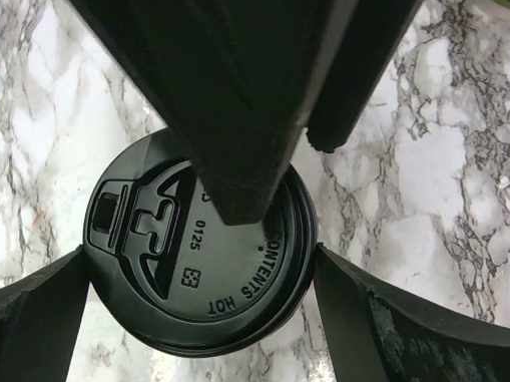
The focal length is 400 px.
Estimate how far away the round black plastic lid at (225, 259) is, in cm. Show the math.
Real span ≈ 8.4 cm
Endpoints: (86, 216), (308, 285)
Apparent span = √((308 - 86)² + (285 - 216)²) = 232 px
Depth = focal length · real span / apparent span = 400 · 8.4 / 232 = 14.5 cm
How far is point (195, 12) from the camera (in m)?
0.076
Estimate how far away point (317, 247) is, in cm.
14.2
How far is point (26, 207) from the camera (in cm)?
28.6
